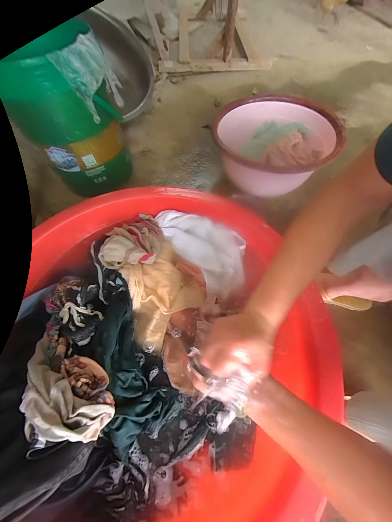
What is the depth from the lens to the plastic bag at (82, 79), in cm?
44.1
